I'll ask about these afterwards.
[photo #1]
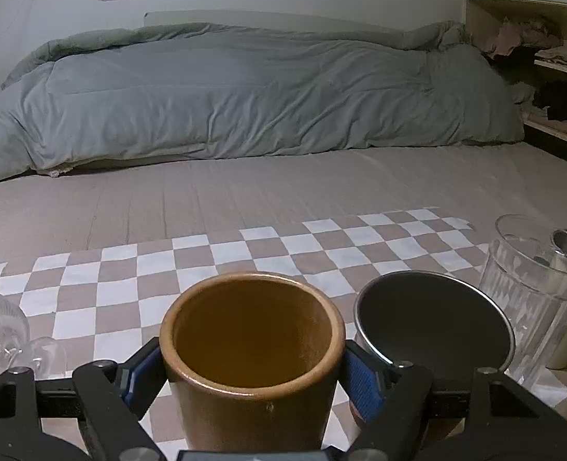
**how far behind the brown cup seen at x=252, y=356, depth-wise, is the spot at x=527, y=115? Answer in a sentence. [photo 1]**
My estimate is 121.7 cm.

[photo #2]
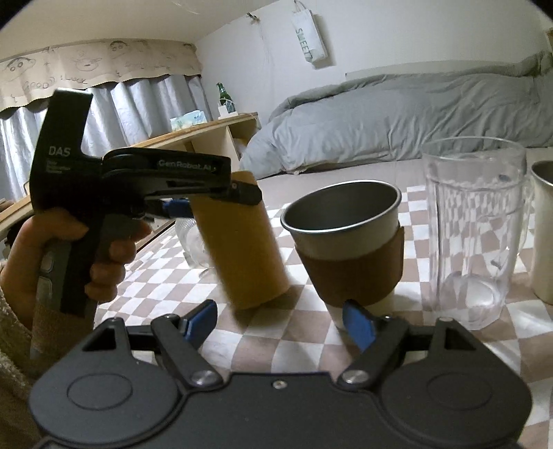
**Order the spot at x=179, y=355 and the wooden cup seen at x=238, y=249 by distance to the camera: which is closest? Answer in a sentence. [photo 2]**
The nearer one is the spot at x=179, y=355.

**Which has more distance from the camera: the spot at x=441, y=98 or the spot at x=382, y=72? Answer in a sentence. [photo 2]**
It would be the spot at x=382, y=72.

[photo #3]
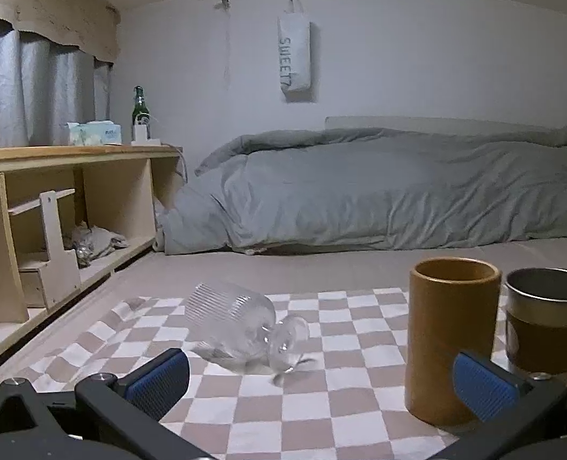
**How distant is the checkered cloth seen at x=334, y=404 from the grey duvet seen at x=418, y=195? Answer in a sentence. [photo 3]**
That's roughly 96.9 cm.

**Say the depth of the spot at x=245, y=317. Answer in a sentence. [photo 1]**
That's 16.9 cm.

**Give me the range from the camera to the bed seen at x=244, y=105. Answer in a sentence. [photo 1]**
It's roughly 100.2 cm from the lens.

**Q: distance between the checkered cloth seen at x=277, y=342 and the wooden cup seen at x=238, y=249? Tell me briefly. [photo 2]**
Around 9.0 cm, point to point.

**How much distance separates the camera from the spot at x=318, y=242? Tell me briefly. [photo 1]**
Somewhere near 45.3 cm.

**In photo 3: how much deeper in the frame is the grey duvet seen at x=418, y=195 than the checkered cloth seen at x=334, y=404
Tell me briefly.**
Roughly 85.7 cm farther from the camera.

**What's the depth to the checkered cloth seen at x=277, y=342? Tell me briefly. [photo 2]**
21.8 cm or so.

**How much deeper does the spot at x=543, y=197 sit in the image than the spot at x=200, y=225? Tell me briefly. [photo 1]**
By about 20.9 cm.

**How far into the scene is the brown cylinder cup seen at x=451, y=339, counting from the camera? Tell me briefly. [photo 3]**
Approximately 26.3 cm.

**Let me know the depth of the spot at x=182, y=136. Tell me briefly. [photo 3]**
Somewhere near 155.1 cm.

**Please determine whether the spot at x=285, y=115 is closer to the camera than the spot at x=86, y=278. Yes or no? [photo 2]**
No

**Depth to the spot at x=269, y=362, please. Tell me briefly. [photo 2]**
Around 19.9 cm.

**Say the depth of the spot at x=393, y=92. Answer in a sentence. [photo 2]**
Its depth is about 93.7 cm.

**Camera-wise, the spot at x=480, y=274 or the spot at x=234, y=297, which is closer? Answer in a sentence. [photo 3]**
The spot at x=480, y=274 is in front.

